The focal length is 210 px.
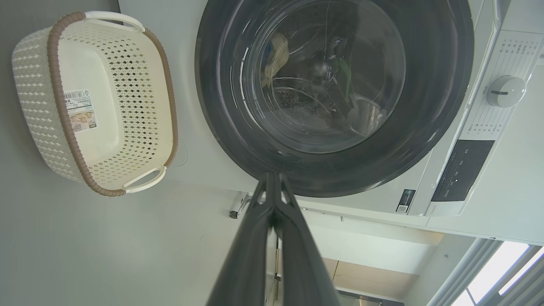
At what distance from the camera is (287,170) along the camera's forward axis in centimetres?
45.3
